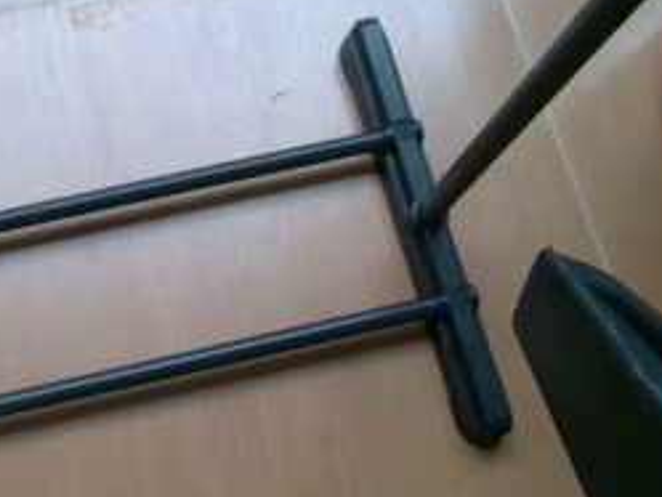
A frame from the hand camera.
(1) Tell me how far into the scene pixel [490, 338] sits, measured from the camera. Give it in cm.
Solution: 79 centimeters
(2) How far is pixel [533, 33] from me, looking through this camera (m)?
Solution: 0.90 meters
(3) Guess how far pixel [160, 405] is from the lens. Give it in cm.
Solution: 70 centimeters
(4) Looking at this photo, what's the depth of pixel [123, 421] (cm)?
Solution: 69 centimeters
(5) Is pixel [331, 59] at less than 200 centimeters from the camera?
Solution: yes
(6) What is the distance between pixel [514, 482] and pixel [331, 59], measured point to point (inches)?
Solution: 16 inches
